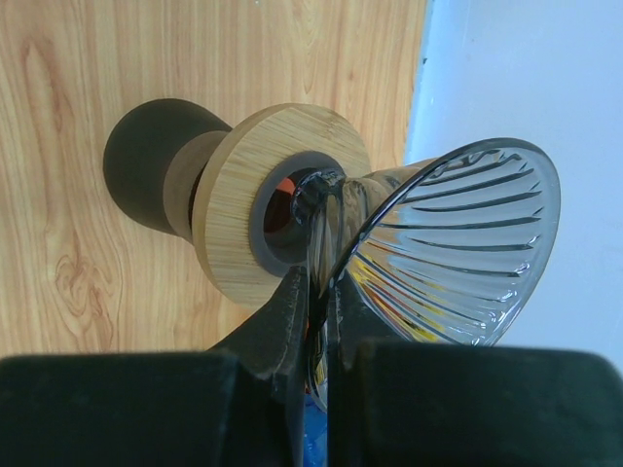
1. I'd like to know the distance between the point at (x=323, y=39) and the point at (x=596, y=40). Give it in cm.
about 23 centimeters
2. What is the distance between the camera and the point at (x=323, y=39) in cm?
about 35 centimeters
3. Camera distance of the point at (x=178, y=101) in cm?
about 28 centimeters
